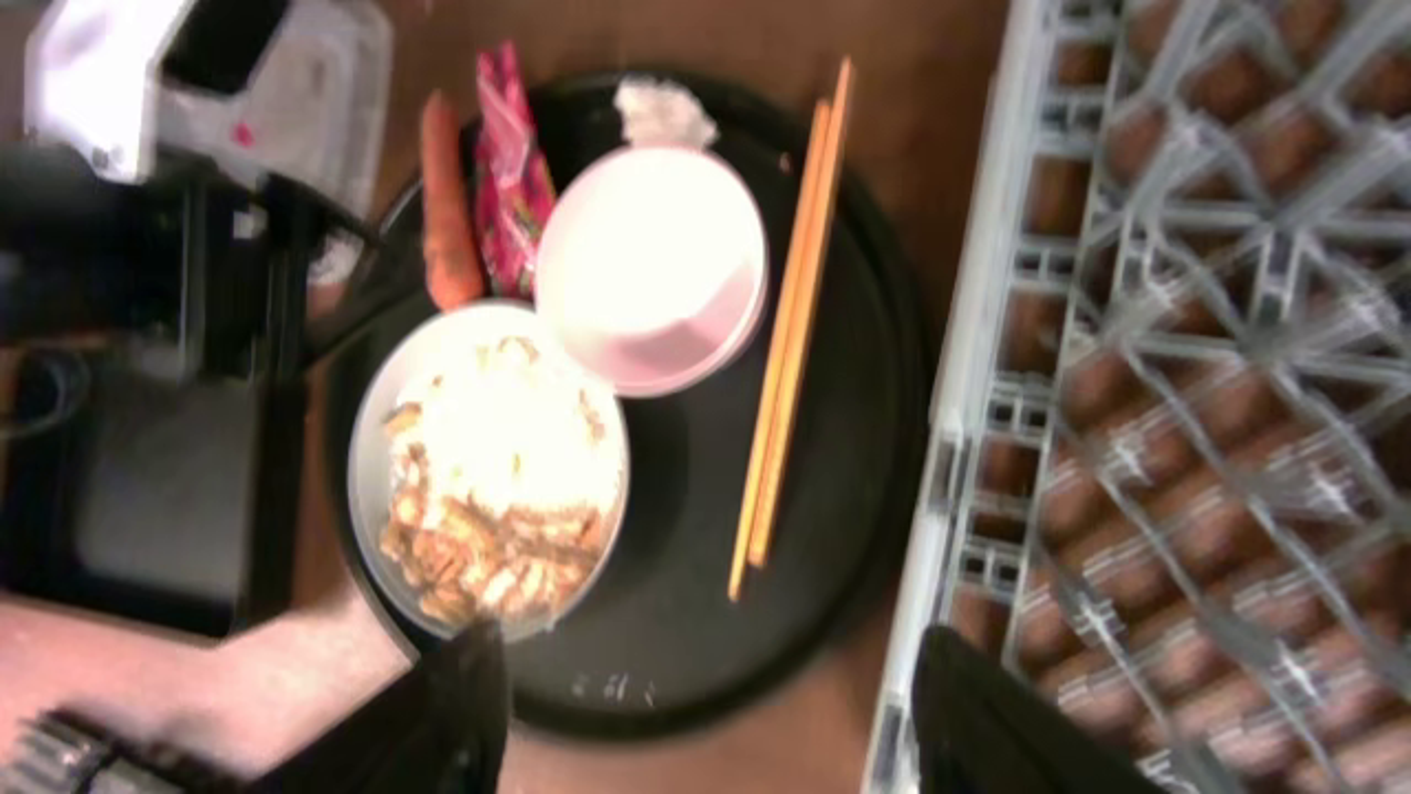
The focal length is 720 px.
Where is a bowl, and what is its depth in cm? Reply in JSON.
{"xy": [653, 256], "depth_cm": 39.5}
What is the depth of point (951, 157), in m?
0.348
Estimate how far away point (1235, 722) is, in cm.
28.1
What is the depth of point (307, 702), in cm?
45.8
